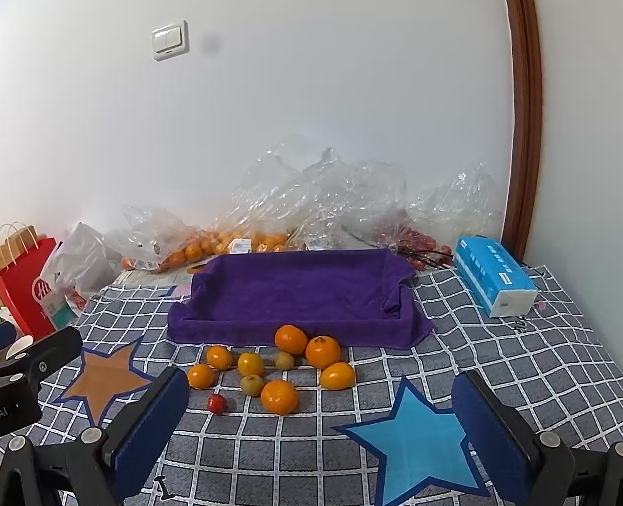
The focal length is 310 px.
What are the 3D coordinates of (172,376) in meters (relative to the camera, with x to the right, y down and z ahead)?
(-0.049, 0.042, 0.095)

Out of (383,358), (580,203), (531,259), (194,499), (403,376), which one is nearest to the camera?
(194,499)

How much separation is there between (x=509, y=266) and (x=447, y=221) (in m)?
0.204

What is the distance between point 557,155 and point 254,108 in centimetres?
66.1

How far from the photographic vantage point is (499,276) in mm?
407

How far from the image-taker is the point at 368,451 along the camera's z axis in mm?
255

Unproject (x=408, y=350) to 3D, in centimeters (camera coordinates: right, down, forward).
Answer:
(12.9, 12.8, 38.3)

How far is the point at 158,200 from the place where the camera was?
0.708 m

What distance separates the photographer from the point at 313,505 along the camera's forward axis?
21.2 cm

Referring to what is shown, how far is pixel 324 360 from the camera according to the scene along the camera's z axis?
1.174ft

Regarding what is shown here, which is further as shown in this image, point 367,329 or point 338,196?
point 338,196

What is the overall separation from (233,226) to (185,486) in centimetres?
51.9

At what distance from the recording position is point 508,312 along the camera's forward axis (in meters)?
0.404

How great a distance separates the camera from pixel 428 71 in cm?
55.4

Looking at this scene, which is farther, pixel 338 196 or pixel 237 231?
pixel 237 231

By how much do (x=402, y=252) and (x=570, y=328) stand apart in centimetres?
34.8

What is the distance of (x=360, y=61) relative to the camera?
0.558m

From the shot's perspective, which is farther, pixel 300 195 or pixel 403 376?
pixel 300 195

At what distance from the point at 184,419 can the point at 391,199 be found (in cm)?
46.5

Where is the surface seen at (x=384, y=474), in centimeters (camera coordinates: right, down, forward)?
(6.9, 20.8, 23.3)

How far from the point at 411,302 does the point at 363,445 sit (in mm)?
225

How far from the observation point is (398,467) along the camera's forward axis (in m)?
0.237

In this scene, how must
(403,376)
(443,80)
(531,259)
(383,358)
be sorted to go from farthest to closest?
(531,259) → (443,80) → (383,358) → (403,376)
